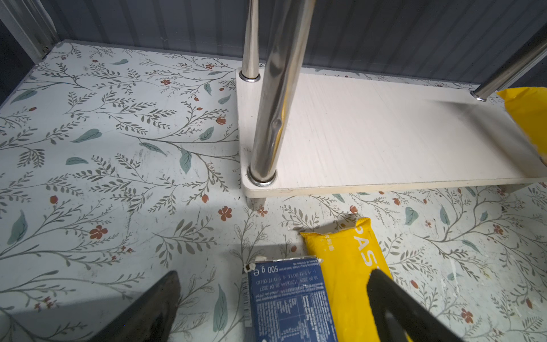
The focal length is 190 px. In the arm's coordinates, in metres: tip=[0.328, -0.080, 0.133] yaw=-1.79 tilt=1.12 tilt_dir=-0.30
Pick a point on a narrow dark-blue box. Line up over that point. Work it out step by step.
Narrow dark-blue box: pixel (290, 302)
Where the gripper would land: (256, 298)
Offset right in the image ≈ 0.029 m
Offset up in the image ≈ -0.002 m
Image right, in the arm's axes = (cos(yaw), sin(yaw)) = (cos(-1.79), sin(-1.79)) = (-0.217, -0.976)
Image up, in the arm's axes = (-sin(yaw), cos(yaw)) = (0.976, -0.217)
Move = offset right × image right + offset up × image up = 0.029 × (-0.217, -0.976) + (-0.002) × (0.976, -0.217) = (-0.008, -0.028) m
Goal = tip + move = (0.328, -0.080) + (-0.008, -0.028) = (0.320, -0.108) m
Distance to move = √((-0.008)² + (-0.028)²) = 0.029 m
Lined up already (within 0.02 m)? 0.029 ≥ 0.02, so no
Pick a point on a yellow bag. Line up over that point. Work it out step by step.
Yellow bag: pixel (346, 266)
Where the gripper would land: (256, 298)
Offset right in the image ≈ 0.092 m
Offset up in the image ≈ 0.029 m
Image right, in the arm's axes = (cos(yaw), sin(yaw)) = (cos(-1.79), sin(-1.79)) = (-0.217, -0.976)
Image up, in the arm's axes = (-sin(yaw), cos(yaw)) = (0.976, -0.217)
Move = offset right × image right + offset up × image up = 0.092 × (-0.217, -0.976) + 0.029 × (0.976, -0.217) = (0.008, -0.096) m
Goal = tip + move = (0.328, -0.080) + (0.008, -0.096) = (0.336, -0.176) m
Distance to move = √(0.008² + (-0.096)²) = 0.096 m
Lined up already (within 0.02 m)? 0.096 ≥ 0.02, so no
